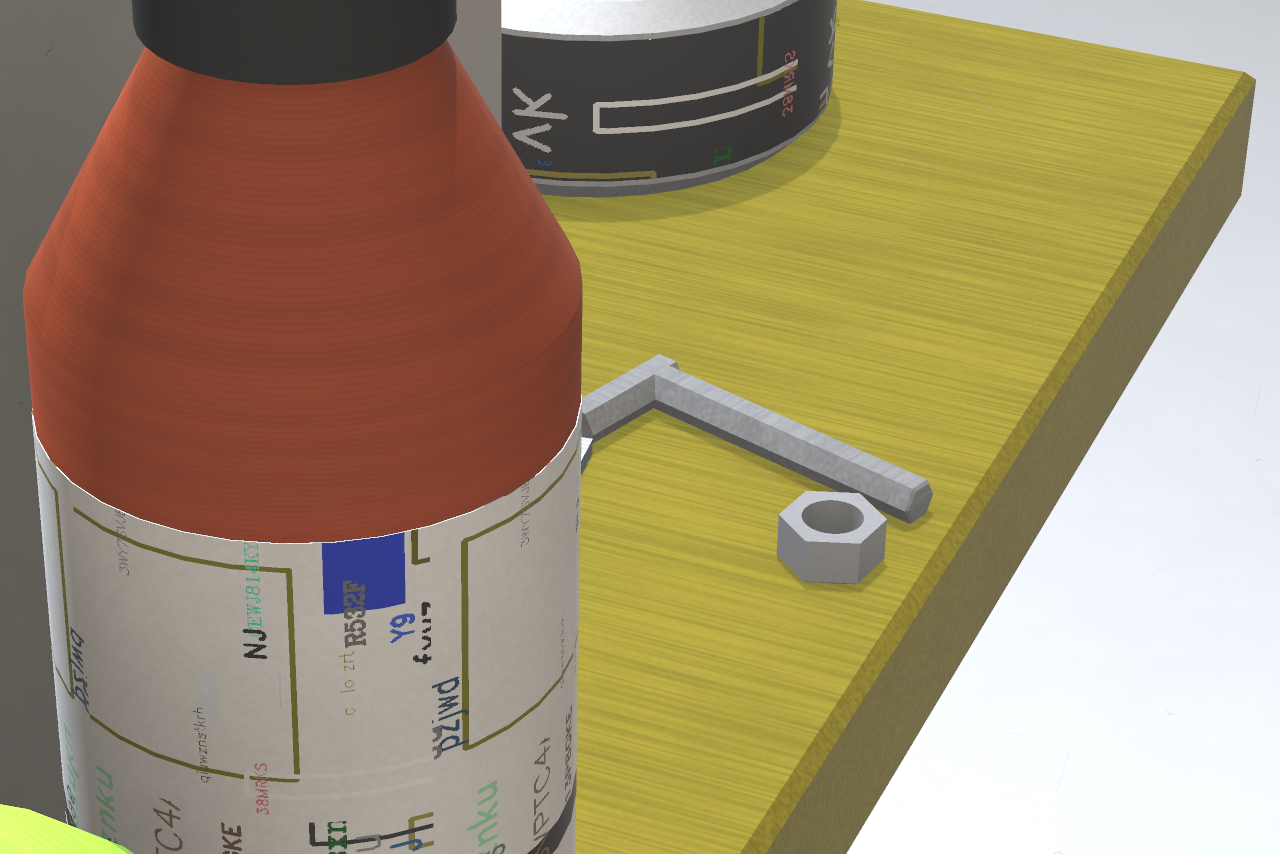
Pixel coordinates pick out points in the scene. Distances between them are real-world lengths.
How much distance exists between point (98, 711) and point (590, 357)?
0.185 m

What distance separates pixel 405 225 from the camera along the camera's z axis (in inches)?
11.87

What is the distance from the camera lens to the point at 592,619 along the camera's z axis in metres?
0.442

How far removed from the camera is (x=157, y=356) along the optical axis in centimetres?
30.1

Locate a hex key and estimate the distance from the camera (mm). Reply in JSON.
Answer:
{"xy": [753, 434], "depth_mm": 476}

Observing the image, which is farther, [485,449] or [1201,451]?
[1201,451]

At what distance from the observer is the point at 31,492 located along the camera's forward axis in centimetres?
35.1

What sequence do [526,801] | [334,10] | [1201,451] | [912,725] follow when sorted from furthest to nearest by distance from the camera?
[1201,451], [912,725], [526,801], [334,10]

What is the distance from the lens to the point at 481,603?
31.8 cm

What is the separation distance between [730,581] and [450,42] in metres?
0.089

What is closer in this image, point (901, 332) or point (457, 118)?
point (457, 118)

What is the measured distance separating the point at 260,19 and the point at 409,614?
5.9cm

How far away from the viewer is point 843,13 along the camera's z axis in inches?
24.15

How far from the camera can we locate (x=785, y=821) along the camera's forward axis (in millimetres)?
408

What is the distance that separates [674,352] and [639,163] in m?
0.049

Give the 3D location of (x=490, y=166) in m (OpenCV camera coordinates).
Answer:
(-0.014, -0.024, 0.311)

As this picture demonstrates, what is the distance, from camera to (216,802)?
1.059ft

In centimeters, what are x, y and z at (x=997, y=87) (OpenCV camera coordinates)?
(6.3, -6.0, 58.7)
